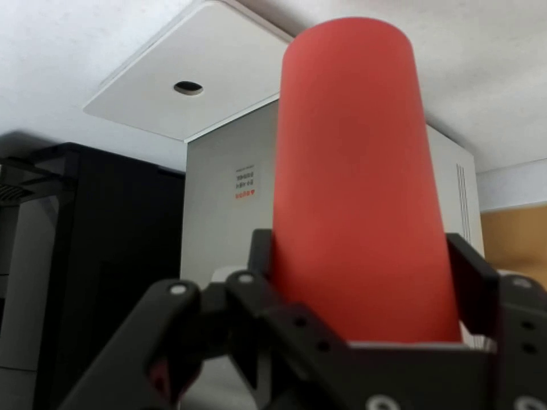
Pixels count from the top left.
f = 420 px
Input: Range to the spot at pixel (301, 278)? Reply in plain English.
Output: About 136 millimetres.
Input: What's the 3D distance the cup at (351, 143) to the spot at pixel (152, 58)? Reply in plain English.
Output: Close to 179 millimetres.
